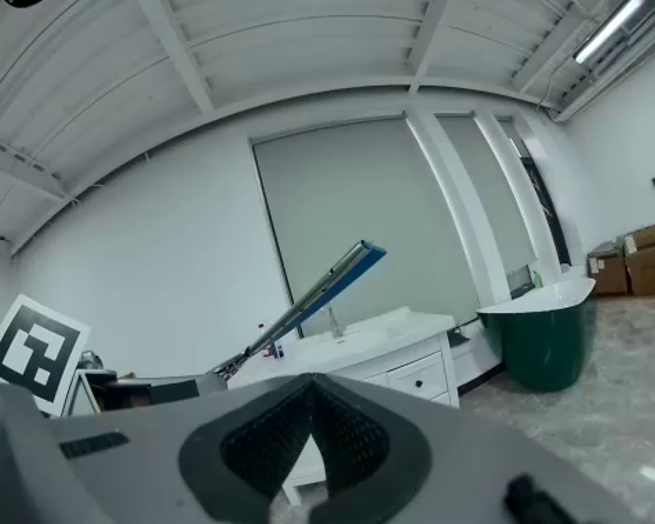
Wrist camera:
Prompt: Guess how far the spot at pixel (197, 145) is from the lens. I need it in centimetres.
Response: It's roughly 150.9cm from the lens.

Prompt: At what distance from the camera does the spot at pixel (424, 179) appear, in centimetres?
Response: It's 181.4cm away.

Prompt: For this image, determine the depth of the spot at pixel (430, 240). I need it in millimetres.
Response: Estimated at 1728mm.

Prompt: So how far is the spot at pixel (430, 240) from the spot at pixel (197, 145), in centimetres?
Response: My estimate is 220.6cm.

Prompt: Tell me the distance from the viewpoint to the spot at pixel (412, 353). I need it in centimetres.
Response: The spot at pixel (412, 353) sits about 89.9cm away.

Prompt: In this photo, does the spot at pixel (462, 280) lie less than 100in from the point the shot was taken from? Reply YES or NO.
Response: YES

